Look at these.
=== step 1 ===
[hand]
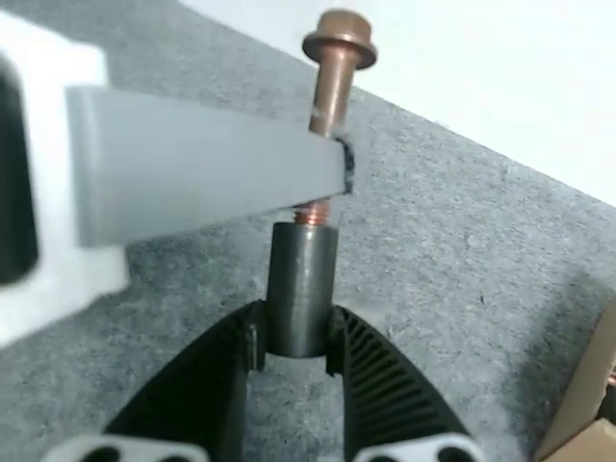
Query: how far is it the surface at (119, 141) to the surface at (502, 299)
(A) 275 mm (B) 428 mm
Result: A
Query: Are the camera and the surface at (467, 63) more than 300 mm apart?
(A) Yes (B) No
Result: A
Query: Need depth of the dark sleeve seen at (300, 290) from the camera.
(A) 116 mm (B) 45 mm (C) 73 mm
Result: A
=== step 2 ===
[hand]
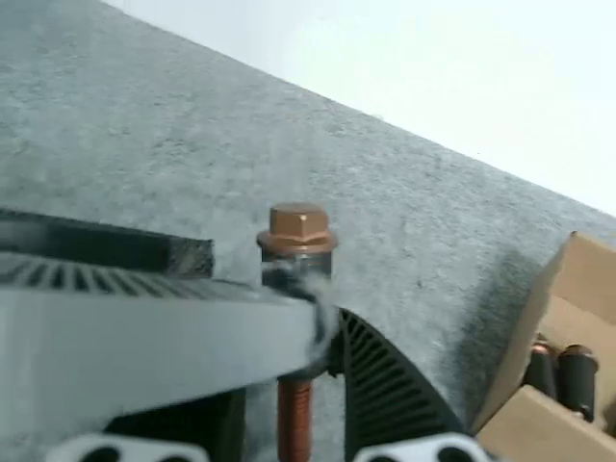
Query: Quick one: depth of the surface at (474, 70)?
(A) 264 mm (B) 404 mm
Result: B
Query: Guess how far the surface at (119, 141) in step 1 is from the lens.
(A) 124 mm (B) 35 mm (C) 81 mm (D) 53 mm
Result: D
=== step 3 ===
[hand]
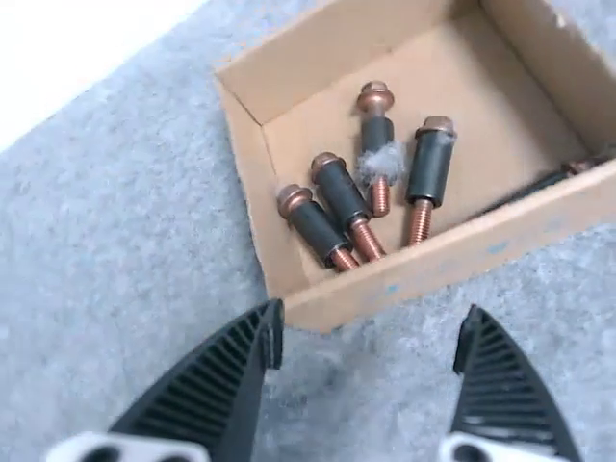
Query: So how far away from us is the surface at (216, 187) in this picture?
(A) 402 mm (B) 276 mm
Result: B
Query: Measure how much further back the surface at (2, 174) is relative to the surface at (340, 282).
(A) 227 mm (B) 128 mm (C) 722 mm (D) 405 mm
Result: A
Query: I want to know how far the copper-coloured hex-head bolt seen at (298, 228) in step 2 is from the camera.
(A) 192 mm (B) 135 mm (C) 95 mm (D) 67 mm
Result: C
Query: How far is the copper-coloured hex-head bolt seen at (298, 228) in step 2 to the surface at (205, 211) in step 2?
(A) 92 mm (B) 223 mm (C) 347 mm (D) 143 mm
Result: B
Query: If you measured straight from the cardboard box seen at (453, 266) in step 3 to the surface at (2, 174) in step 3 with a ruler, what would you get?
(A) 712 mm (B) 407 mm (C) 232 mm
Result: B
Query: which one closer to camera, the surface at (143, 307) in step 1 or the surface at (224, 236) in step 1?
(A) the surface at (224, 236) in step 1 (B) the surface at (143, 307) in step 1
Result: B
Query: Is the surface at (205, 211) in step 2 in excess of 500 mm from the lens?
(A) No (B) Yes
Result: A
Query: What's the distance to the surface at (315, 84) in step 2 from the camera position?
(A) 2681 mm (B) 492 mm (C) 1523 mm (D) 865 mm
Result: B
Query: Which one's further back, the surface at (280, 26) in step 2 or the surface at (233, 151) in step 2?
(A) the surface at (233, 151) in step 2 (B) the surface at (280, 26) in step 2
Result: B
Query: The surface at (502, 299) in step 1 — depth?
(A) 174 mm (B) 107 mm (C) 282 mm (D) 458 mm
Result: C
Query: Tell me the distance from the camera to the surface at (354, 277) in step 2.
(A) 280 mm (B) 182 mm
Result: A
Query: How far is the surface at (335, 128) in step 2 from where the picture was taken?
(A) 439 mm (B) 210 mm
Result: A
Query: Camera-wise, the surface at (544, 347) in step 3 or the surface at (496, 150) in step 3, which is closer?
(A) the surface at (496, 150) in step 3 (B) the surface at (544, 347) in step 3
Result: B
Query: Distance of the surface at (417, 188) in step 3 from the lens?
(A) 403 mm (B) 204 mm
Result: B
